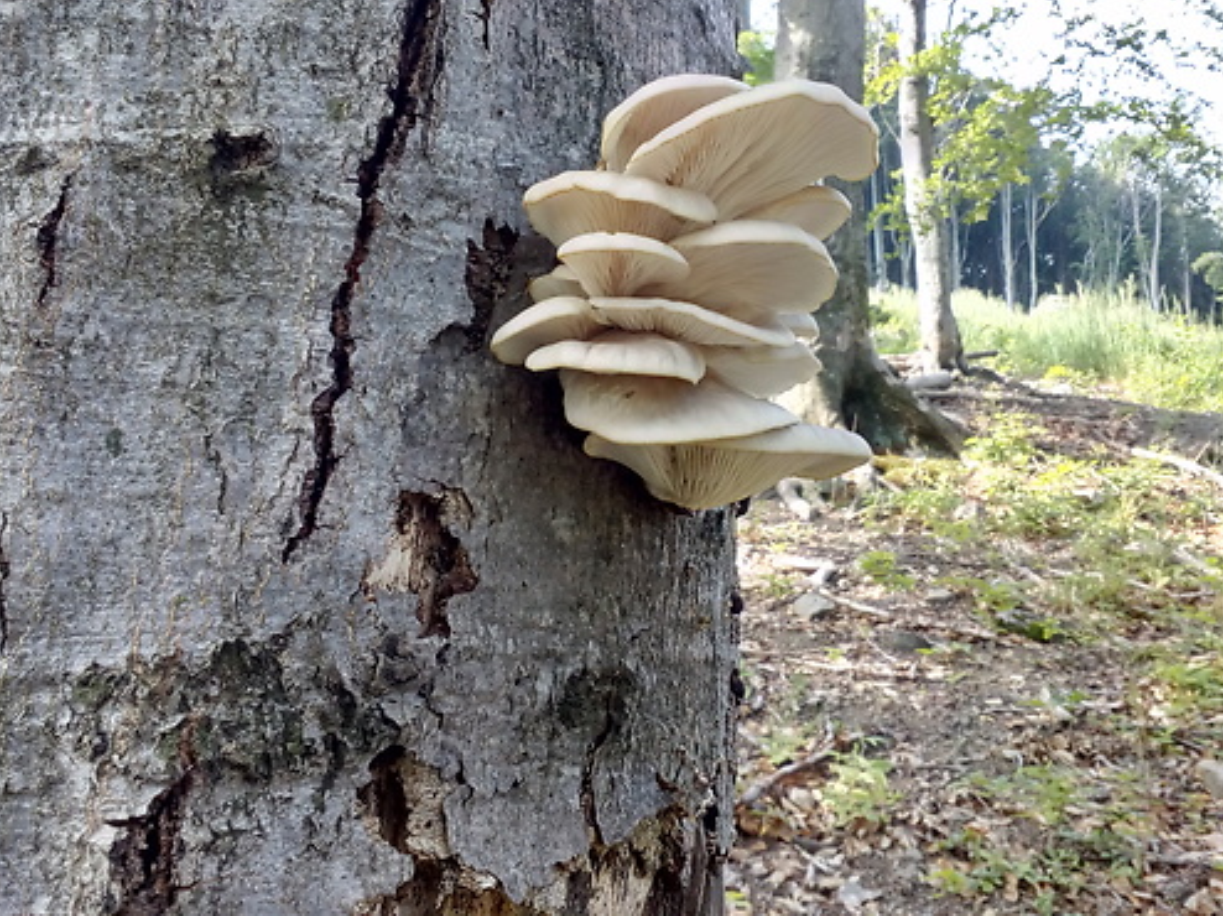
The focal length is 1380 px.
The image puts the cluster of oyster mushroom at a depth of 56.5 centimetres.
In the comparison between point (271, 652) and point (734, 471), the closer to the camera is point (271, 652).
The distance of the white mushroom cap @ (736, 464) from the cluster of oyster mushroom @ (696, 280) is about 7.7 centimetres.
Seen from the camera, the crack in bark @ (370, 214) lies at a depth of 48.7 centimetres.
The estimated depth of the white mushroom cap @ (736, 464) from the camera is 54.9 centimetres.
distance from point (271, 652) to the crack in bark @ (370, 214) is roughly 15.3 centimetres
